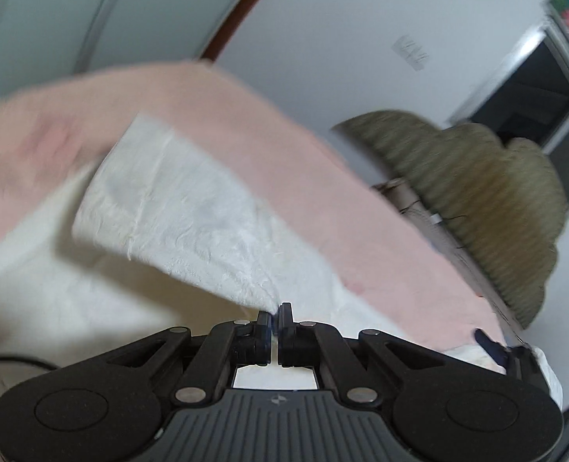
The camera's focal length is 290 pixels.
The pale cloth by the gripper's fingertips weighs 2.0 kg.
**Question:** Which one's nearer, the pink bed cover at <281, 143> or point <35, 166>?
**Answer:** point <35, 166>

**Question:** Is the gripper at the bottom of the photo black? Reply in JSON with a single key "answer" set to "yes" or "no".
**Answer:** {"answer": "yes"}

**Question:** Which of the olive ribbed cushion at <477, 198> and point <99, 125> is the camera farther from?
**Answer:** the olive ribbed cushion at <477, 198>

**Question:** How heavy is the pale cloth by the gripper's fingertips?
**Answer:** The pale cloth weighs 2.0 kg.

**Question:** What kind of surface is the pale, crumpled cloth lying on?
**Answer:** a pink fabric surface

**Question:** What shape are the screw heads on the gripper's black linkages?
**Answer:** round

